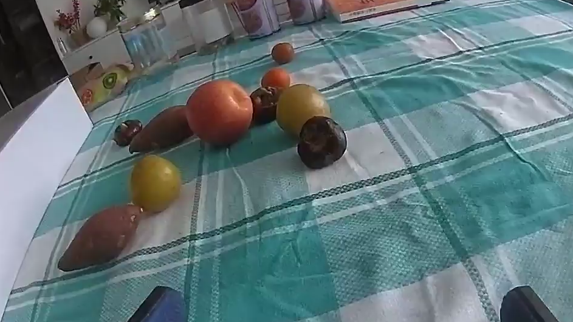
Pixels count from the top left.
Question: In a Cartesian frame with y pointing up over the image, would subtracting the y of the red apple @ column 218, row 107 from the y of the yellow fruit @ column 154, row 181 give a positive or negative number?
Answer: Negative.

Question: Pulling the yellow fruit @ column 154, row 181 toward the side edge of the photo it's closest to: right or left?
Answer: Left.

Question: If the yellow fruit @ column 154, row 181 were slid sideways to the farther side edge of the photo, which edge would it reach, right or left?
Answer: Right.

